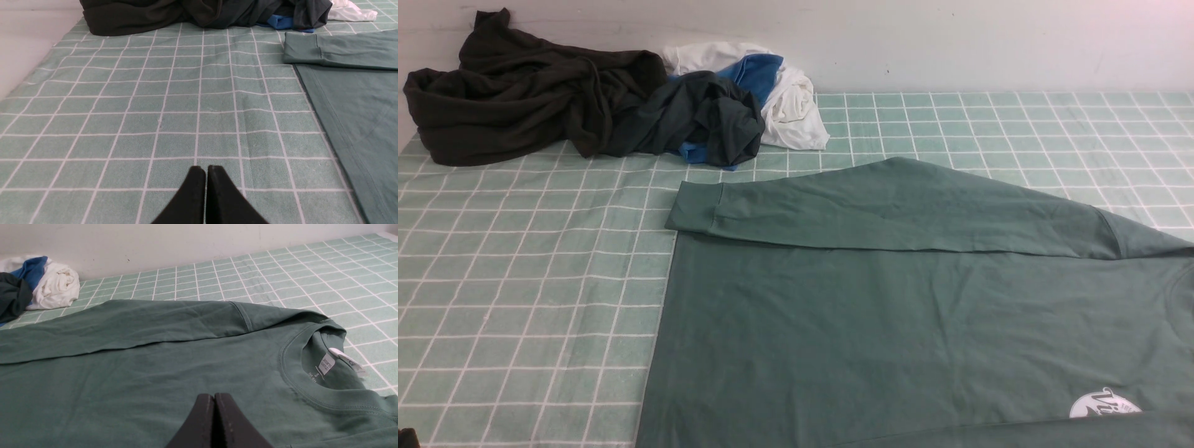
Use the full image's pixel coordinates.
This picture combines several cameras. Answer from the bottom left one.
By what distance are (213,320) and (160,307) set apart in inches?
4.19

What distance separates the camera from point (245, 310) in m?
0.436

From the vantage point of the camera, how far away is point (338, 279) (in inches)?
21.12

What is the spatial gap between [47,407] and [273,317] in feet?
1.075

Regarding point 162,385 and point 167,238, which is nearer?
point 162,385

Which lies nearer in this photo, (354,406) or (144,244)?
(354,406)

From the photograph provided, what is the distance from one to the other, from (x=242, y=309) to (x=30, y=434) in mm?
321

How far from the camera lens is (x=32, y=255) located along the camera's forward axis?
0.708 m

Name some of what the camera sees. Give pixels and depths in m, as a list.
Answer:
- collar (314, 361): 0.354 m

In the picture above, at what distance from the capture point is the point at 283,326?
42.5 cm

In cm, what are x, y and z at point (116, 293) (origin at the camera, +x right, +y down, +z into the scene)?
(-20.0, -10.7, 63.6)

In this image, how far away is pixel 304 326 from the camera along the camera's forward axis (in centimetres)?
41.8

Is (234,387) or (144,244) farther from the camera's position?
(144,244)

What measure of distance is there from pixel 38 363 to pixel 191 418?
0.421 meters

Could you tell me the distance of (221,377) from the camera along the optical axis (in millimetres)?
353

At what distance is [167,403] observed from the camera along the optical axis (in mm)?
330

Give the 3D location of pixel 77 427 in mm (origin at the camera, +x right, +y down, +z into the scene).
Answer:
(-143, 97, 317)

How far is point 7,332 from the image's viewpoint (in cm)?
54.0
